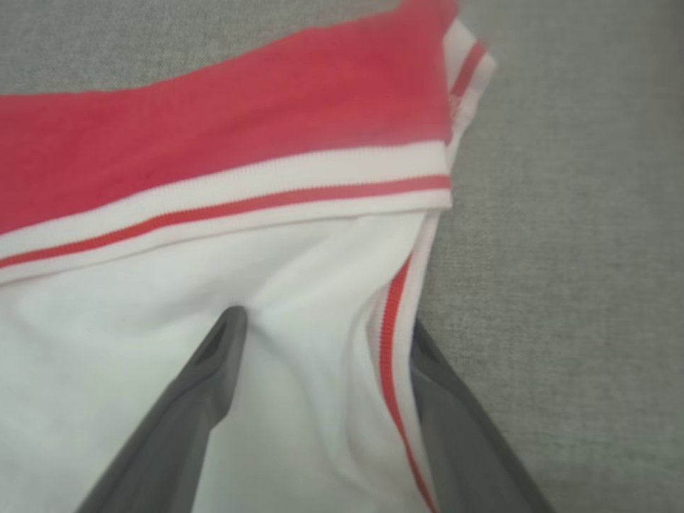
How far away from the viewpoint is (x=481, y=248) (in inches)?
3.68

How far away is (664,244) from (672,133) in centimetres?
3.1

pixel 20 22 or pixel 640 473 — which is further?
pixel 20 22

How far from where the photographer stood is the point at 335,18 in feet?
0.36

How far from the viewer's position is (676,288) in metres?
0.09

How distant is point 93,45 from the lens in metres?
0.11

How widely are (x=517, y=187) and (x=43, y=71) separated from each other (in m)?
0.16

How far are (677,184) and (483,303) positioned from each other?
2.27 inches

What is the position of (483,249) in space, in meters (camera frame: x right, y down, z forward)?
(0.036, -0.002, 0.093)

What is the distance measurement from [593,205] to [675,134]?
3.1cm

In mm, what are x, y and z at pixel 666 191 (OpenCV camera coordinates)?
(82, -16, 93)

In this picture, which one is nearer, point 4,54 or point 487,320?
point 487,320

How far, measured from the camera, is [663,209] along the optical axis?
0.09 meters

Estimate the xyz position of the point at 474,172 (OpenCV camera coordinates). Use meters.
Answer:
(0.035, -0.022, 0.096)

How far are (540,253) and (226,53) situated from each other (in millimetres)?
108

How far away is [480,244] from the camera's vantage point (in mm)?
94

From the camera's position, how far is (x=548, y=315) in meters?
0.09

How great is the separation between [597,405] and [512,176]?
0.06m

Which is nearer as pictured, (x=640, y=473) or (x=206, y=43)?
(x=640, y=473)

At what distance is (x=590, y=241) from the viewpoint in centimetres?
9.2

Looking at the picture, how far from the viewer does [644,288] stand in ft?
0.29
